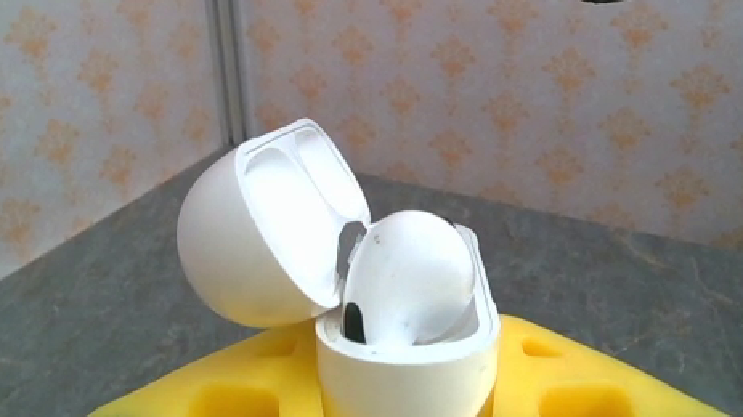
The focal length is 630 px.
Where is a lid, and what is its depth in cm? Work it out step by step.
Position in the image: (238, 215)
Endpoints: (233, 151), (315, 315)
Span in the image = √((315 - 233)² + (315 - 151)²) = 183 px
Physical span ≈ 2.0 cm
Depth = focal length × physical span / span in the image = 630 × 2.0 / 183 = 6.9 cm
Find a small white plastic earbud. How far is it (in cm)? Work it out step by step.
Position in the image: (410, 287)
Endpoints: (347, 280), (475, 280)
Span in the image = 475 - 347 = 128 px
Physical span ≈ 1.4 cm
Depth = focal length × physical span / span in the image = 630 × 1.4 / 128 = 6.9 cm
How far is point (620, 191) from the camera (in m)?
0.754
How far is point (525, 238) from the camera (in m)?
0.693
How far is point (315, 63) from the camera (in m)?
0.873
